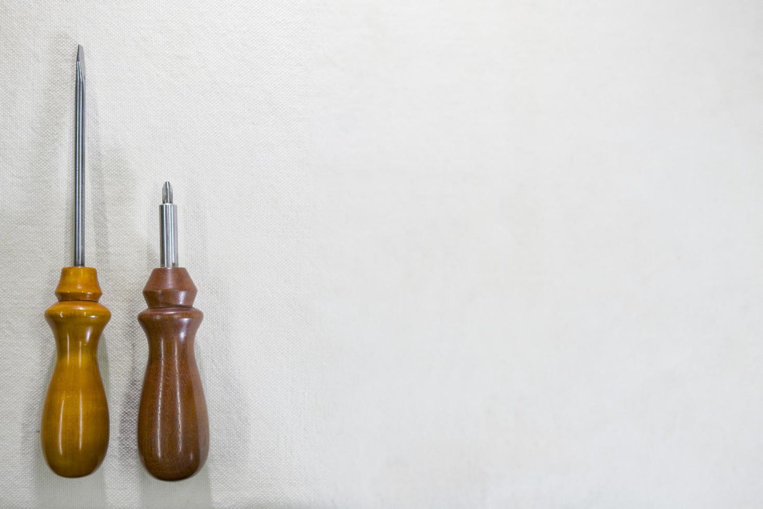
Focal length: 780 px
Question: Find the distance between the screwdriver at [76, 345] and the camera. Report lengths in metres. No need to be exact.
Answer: It's 0.38 m away.

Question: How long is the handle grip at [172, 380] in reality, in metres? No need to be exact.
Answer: It's 0.10 m long.

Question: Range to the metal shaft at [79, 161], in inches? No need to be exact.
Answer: About 16 in.

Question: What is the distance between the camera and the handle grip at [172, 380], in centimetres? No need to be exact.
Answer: Close to 38 cm.

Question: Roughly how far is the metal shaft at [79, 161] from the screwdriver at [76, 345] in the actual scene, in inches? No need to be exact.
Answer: ~4 in

